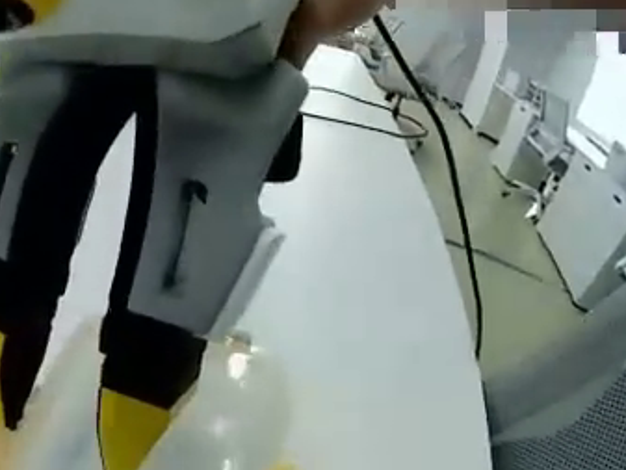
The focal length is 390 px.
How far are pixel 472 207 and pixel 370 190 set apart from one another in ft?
7.856

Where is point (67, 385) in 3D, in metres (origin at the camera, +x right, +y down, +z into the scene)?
(-0.149, 0.087, 0.193)

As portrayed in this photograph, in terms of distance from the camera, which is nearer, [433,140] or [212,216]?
[212,216]

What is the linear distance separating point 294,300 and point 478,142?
445.4 cm

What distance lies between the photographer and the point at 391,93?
283.0cm

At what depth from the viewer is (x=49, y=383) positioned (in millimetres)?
189

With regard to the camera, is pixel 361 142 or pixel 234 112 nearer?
pixel 234 112

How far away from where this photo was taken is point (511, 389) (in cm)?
27.8

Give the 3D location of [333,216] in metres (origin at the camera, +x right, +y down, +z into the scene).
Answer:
(0.022, -0.020, 0.421)

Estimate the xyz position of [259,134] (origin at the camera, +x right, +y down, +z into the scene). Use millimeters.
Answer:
(-11, -22, 82)

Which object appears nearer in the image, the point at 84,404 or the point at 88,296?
the point at 84,404

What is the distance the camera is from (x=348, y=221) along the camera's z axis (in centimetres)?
42.1

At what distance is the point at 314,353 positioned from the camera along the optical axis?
10.50 inches

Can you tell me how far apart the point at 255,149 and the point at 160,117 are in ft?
0.075

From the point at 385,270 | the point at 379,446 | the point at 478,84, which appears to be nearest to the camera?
the point at 379,446

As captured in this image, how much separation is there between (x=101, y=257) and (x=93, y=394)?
0.129 metres

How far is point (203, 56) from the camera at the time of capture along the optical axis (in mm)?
68

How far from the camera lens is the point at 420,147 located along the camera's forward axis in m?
3.266

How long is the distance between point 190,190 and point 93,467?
6.91 inches

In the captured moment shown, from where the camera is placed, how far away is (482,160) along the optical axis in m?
3.645

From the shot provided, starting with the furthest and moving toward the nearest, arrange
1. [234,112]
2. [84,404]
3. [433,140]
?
[433,140] > [84,404] > [234,112]

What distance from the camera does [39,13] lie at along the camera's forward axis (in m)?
0.052
